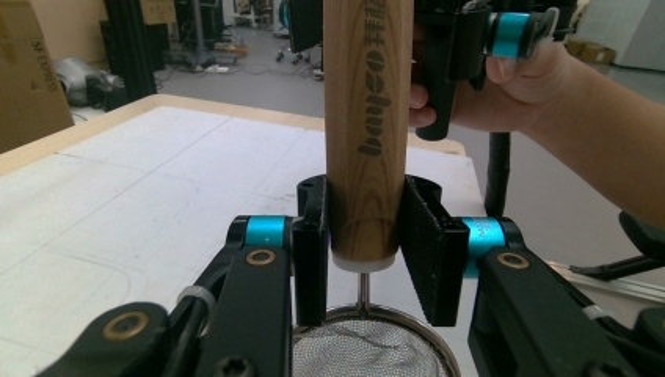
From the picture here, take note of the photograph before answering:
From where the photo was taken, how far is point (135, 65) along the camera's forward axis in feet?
4.019

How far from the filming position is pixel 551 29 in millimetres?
139

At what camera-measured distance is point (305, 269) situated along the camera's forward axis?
0.233ft

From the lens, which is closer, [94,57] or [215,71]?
[94,57]

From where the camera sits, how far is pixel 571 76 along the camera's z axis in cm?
22.6

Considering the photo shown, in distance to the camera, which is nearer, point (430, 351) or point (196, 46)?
point (430, 351)

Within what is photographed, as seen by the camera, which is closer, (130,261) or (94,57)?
(130,261)

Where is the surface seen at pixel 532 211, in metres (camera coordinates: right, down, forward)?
(0.898, 0.101, 1.524)

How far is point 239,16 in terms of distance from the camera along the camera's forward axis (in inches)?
178.78

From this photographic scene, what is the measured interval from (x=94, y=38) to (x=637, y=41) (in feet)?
16.239

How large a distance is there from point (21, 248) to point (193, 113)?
0.324 meters

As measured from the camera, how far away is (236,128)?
0.513 m

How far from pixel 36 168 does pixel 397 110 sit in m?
0.448

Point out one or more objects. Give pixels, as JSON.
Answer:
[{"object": "light mesh bowl", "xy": [369, 349]}]

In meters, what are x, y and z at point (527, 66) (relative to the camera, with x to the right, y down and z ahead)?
(0.112, -0.070, 0.194)

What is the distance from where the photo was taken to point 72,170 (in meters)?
0.376

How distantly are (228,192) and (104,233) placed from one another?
117mm

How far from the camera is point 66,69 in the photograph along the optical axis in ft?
6.614
